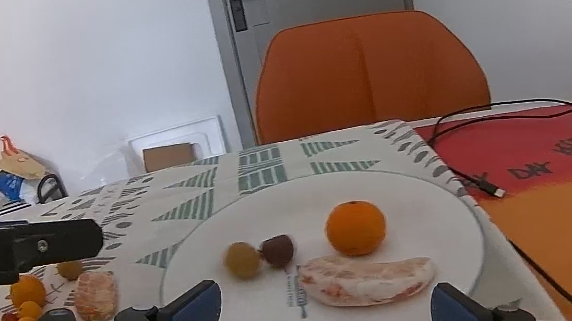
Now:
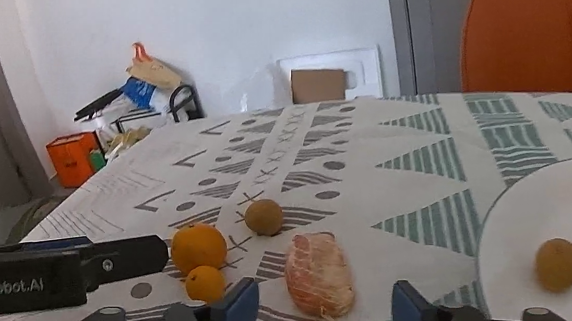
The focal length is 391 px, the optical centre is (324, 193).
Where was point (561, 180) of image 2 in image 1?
[260, 203]
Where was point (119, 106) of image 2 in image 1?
out of view
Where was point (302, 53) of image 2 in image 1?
[151, 132]
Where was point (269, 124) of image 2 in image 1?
[90, 201]
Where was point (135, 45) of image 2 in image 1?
[3, 139]
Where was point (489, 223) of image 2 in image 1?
[186, 241]
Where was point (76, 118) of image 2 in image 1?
out of view
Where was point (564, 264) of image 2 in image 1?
[241, 261]
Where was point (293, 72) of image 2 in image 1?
[144, 151]
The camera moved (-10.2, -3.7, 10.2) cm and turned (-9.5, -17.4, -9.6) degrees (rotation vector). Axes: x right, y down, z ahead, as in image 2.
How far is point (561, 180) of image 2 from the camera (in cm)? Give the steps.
Match in image 1: (260, 203)
Lens distortion: too large to triangulate
Estimated depth: about 21.5 cm
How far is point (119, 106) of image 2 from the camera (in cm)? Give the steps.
Match in image 1: out of view, so can't triangulate
Estimated depth: about 178.0 cm
